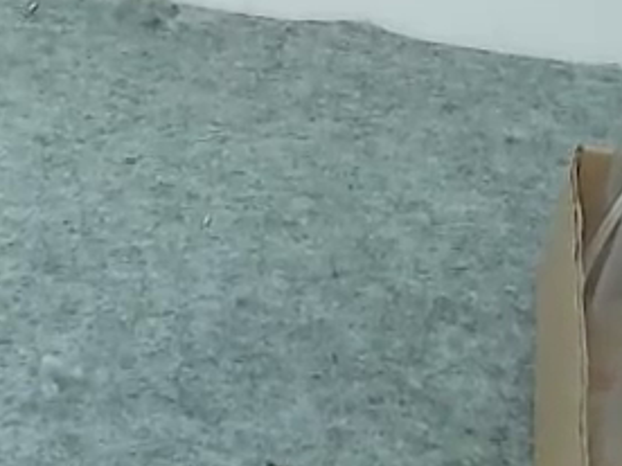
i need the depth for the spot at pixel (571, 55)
54.9 cm
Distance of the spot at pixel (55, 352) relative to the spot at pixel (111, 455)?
4.9 cm
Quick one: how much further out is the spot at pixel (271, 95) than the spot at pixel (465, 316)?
9.7 cm
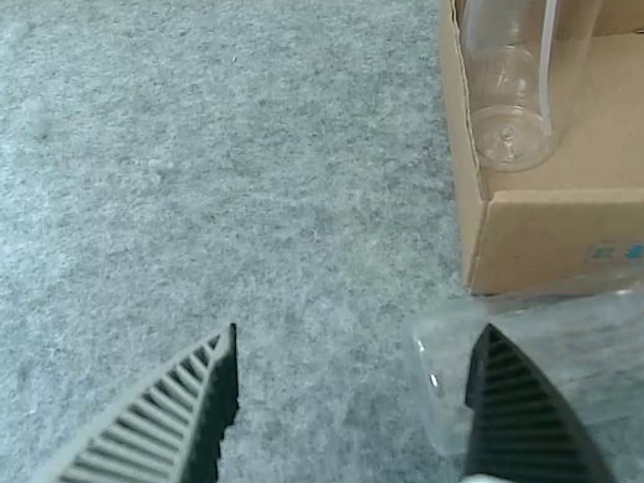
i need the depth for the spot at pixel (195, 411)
9.5 cm
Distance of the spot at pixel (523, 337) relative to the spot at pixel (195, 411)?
12.1 cm
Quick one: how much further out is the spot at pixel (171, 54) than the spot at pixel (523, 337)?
10.8 cm
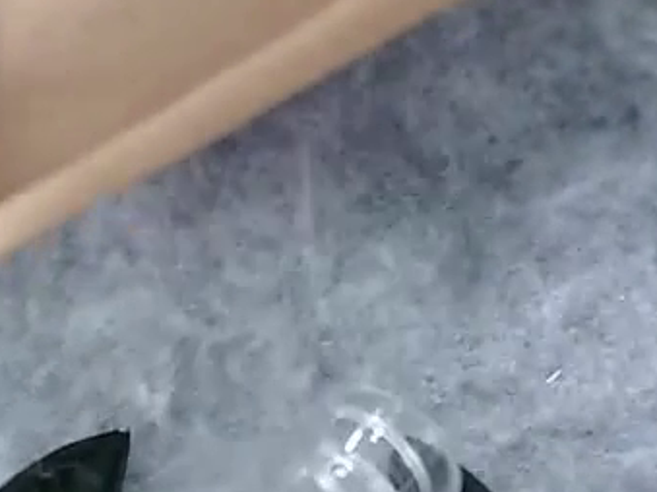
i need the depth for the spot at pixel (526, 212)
14.9 cm
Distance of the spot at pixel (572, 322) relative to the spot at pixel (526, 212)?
2.1 cm
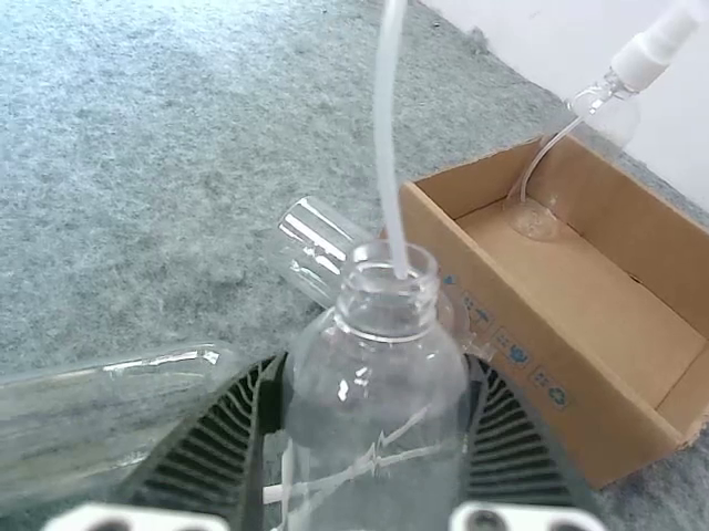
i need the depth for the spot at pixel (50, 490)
16.7 cm
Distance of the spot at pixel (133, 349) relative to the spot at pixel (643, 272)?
29.7 cm
